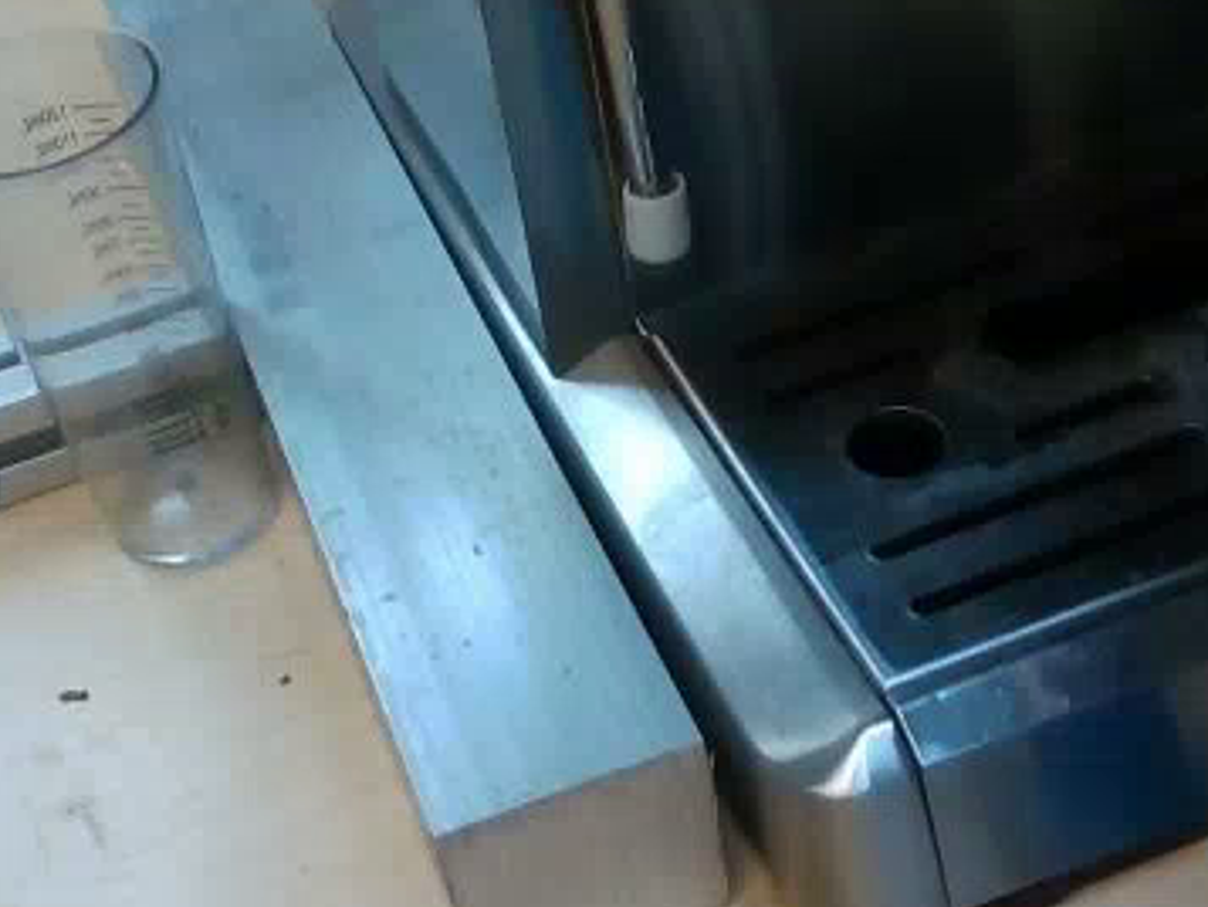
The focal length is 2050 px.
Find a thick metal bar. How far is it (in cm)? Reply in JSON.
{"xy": [546, 739], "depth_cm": 36.2}
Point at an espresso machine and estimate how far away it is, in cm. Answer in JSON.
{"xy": [1026, 231], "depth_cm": 42.6}
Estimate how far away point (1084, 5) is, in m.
0.41
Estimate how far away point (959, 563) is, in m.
0.37
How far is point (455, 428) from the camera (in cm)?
42.2
